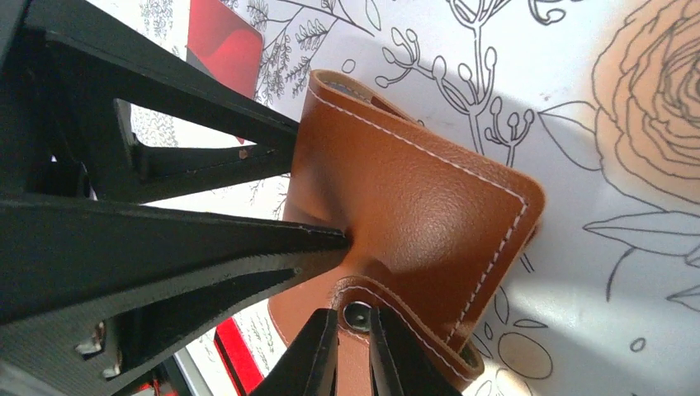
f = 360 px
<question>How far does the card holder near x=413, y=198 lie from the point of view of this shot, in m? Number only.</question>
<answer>0.084</answer>
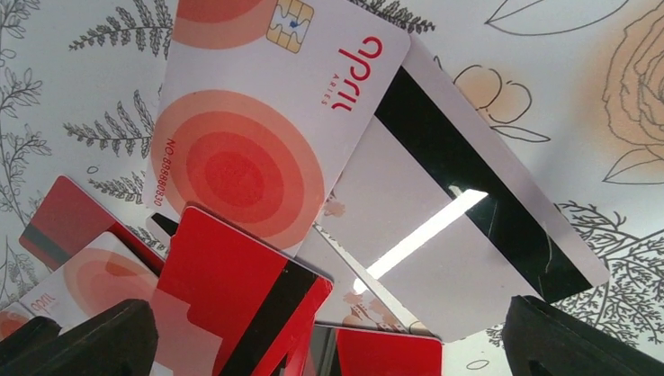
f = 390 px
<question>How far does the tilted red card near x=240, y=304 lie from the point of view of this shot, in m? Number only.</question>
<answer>0.135</answer>
